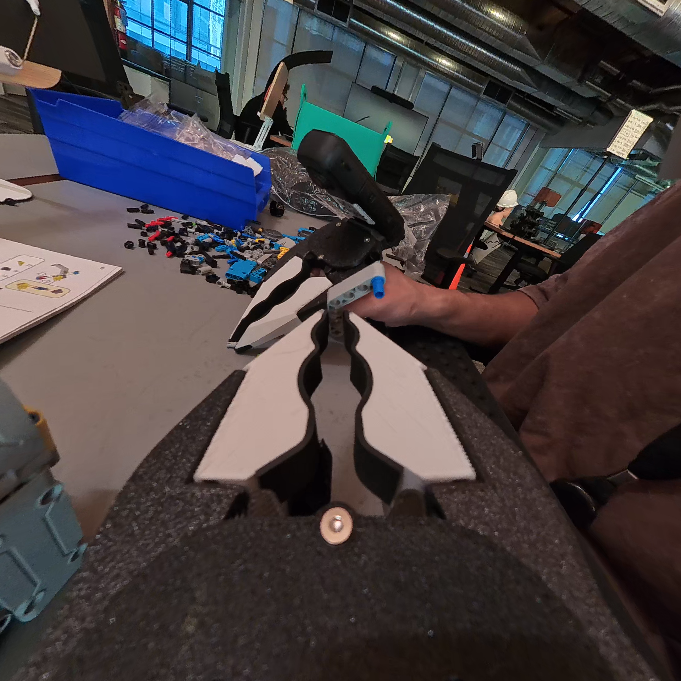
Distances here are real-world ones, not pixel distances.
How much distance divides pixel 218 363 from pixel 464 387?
9.41 inches

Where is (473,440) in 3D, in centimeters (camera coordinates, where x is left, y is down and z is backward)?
(-3.3, 2.5, -7.2)

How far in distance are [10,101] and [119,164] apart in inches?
183.51

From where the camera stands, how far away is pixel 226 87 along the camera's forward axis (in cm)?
264.6

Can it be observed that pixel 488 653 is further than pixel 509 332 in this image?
No

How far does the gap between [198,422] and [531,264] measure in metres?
4.080

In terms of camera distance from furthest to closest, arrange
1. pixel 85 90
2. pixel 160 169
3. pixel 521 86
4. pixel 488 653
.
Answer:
1. pixel 521 86
2. pixel 85 90
3. pixel 160 169
4. pixel 488 653

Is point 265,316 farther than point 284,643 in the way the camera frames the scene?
Yes

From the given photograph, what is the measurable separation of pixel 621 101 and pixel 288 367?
675.4 centimetres

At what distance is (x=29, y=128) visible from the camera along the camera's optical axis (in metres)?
2.451

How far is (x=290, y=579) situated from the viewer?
1.77 inches

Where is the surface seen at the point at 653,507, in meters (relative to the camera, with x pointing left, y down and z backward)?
(-0.227, 0.121, -0.207)

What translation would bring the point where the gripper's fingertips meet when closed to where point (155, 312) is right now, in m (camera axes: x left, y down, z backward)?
(0.169, -0.011, -0.108)

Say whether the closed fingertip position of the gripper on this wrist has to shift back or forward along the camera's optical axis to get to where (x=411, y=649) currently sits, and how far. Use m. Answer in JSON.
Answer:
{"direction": "back", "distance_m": 0.114}

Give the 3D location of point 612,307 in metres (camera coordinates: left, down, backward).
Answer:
(-0.248, -0.030, -0.261)

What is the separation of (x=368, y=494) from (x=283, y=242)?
41.3 centimetres

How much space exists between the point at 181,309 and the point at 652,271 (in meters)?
0.423

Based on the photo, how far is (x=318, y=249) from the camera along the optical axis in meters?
0.264

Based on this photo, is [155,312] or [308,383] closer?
[308,383]

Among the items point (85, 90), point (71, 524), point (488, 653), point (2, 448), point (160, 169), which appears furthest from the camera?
point (85, 90)

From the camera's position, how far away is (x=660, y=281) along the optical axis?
0.777ft

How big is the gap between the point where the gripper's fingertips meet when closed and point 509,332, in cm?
32.6

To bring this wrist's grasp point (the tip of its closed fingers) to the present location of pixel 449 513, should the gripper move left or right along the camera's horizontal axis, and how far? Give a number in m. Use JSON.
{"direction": "right", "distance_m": 0.022}

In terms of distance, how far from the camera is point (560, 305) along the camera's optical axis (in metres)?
0.314

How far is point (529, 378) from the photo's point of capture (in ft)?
1.035

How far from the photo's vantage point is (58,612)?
0.361ft

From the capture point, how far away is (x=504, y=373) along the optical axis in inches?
14.13
